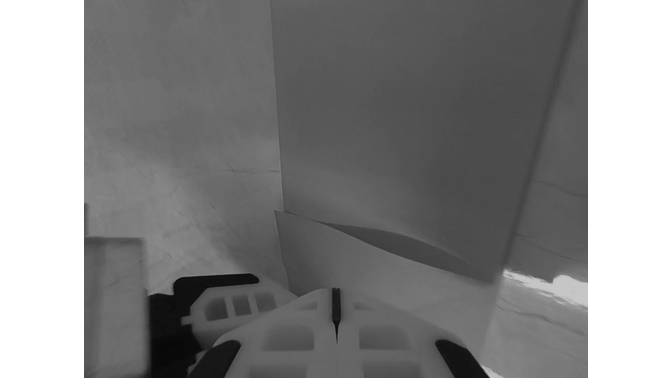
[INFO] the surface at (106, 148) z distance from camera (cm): 28.5
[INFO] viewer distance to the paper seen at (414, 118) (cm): 9.8
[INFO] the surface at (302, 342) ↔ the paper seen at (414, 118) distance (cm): 7.2
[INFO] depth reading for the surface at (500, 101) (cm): 8.2
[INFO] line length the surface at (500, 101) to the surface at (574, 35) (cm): 1.9
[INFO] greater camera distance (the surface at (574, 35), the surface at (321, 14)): surface at (321, 14)
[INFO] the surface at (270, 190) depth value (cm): 15.4
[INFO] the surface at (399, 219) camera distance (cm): 11.3
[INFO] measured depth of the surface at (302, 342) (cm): 7.2
